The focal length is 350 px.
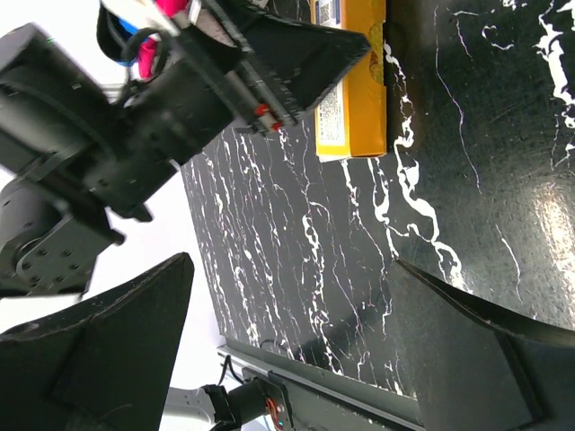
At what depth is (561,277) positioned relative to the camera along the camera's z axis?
0.205 metres

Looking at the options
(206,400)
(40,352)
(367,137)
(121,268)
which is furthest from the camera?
(121,268)

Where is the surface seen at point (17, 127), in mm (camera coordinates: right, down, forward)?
(-146, -49, 186)

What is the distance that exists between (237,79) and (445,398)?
206mm

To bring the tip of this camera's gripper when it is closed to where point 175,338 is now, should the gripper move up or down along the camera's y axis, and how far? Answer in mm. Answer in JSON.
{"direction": "down", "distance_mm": 25}

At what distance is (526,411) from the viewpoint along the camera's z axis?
63 millimetres

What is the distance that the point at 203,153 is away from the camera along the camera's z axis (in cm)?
73.2

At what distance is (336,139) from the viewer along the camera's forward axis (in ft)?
0.955

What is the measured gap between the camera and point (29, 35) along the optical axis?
6.80 inches

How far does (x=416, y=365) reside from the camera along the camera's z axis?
0.373 feet

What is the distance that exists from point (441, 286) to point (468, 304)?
0.014 metres

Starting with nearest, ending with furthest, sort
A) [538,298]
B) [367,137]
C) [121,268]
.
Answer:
[538,298] < [367,137] < [121,268]

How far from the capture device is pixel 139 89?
0.236 m

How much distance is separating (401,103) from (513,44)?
8.8 centimetres

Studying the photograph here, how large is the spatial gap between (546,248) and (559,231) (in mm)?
13

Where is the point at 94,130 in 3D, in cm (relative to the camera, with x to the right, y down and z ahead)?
(-11.3, -5.1, 20.1)

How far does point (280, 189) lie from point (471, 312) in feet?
1.311

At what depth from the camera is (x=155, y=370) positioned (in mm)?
111

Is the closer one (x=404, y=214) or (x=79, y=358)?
(x=79, y=358)

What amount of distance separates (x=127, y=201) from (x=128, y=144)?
0.040 m

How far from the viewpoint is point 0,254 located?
21.0cm

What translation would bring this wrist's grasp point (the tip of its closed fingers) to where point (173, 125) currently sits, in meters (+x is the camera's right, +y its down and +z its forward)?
(-0.075, -0.081, 0.082)

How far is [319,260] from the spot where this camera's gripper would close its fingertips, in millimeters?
283

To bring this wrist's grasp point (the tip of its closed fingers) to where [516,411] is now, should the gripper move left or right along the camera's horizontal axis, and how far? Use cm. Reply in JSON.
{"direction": "right", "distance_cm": 4.4}

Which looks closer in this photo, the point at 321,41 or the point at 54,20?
the point at 321,41

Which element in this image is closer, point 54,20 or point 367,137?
point 367,137

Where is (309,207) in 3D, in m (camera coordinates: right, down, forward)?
(0.022, -0.014, 0.424)
